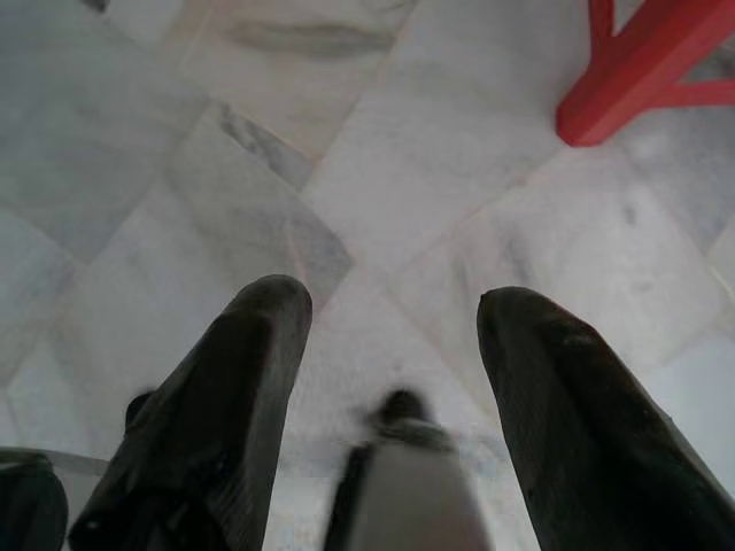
the point at <563, 362> camera distance: 6.7 cm.
the point at <456, 295> camera distance: 65.1 cm.
the point at <570, 363> camera distance: 6.7 cm.
the point at <696, 302> camera distance: 64.2 cm.
the point at <688, 344> camera distance: 63.7 cm.
the point at <596, 186> camera distance: 65.8 cm.
the point at <660, 307> camera distance: 64.3 cm.
